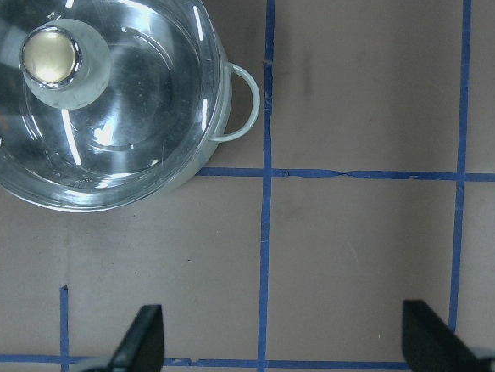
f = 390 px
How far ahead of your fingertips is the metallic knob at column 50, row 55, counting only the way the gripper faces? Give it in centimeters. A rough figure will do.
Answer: about 13 cm
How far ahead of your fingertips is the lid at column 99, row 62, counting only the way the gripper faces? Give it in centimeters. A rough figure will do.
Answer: about 16 cm
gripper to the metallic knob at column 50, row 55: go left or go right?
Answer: left
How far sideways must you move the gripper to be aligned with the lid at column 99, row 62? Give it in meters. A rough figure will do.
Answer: 0.13 m left
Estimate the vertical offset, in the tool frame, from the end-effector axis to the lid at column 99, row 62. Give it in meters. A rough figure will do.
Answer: 0.12 m up
